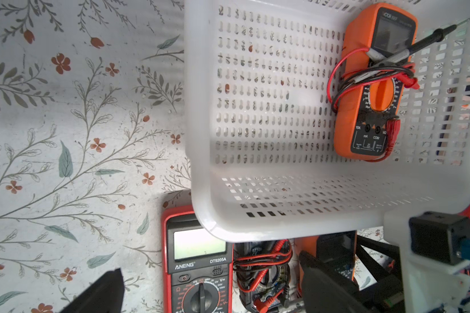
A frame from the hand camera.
An arrow in the image starts at the orange multimeter at pixel 384,26 and ends at the red-cased multimeter at pixel 197,256. Ignoring vertical movement, which way does it point, left or right?
1: right
2: left
2
Which direction, right or left, in the image should the red-cased multimeter at pixel 197,256 be carried to place it onto the orange multimeter at pixel 384,26?
1: left
2: right
2
